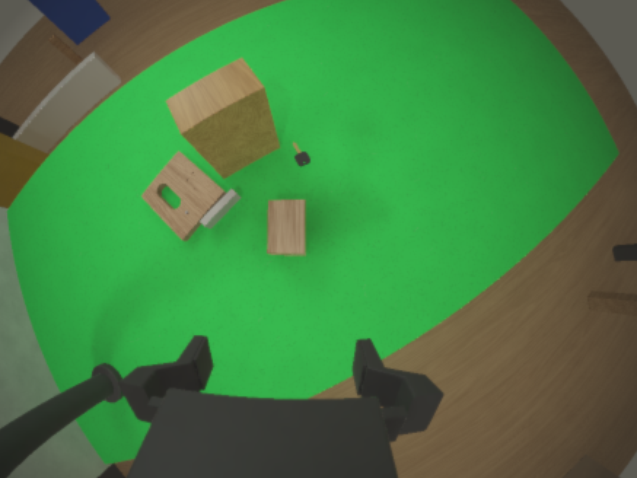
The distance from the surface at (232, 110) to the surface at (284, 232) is 18.5 centimetres.
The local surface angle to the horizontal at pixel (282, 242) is 0 degrees.
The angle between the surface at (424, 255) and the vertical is 90 degrees.
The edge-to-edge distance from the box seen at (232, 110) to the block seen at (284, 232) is 9.5 centimetres.
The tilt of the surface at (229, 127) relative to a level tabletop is 90 degrees.
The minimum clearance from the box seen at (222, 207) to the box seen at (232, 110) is 3.6 centimetres.
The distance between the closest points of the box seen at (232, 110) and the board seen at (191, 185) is 1.5 centimetres.
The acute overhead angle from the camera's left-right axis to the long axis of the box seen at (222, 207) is 45 degrees.
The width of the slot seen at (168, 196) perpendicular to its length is 2.6 centimetres.
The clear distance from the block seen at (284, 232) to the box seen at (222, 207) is 6.0 centimetres.
